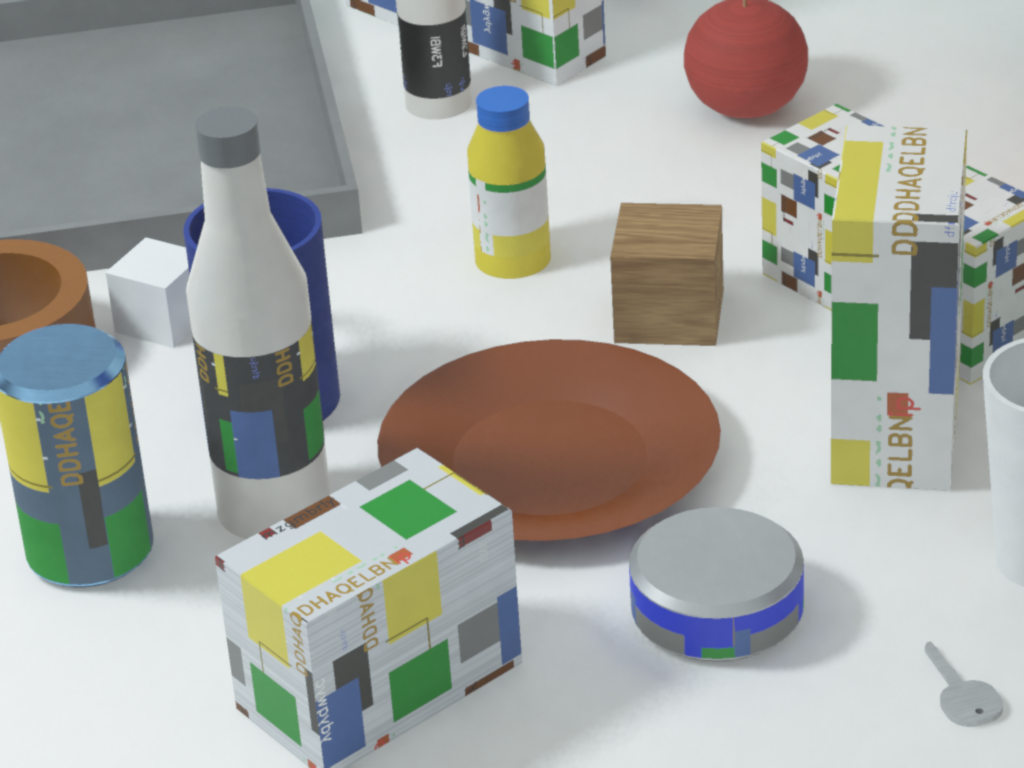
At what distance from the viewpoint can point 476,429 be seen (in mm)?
1618

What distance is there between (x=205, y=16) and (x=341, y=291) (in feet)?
1.184

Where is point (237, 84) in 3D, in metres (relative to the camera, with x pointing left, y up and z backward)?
(0.177, 0.193, -1.950)

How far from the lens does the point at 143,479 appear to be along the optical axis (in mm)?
1527

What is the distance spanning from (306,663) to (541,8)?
0.661 m

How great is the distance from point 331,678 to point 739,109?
612 mm

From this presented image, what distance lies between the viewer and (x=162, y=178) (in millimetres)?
1857

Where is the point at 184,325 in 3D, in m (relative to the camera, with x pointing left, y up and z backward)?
(0.186, 0.033, -1.711)

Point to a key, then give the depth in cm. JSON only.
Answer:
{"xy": [965, 695], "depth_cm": 141.9}

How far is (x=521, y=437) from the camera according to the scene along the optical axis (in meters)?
1.610

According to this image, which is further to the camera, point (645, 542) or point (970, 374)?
point (970, 374)

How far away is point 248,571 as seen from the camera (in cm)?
138.1

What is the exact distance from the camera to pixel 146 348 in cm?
170.8

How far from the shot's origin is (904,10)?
1988 mm

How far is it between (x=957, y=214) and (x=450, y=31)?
0.494 meters

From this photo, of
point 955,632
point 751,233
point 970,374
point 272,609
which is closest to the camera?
point 272,609

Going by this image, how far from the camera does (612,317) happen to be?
1707mm

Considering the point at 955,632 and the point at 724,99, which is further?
the point at 724,99

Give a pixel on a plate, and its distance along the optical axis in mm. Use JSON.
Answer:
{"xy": [561, 432], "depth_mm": 1611}
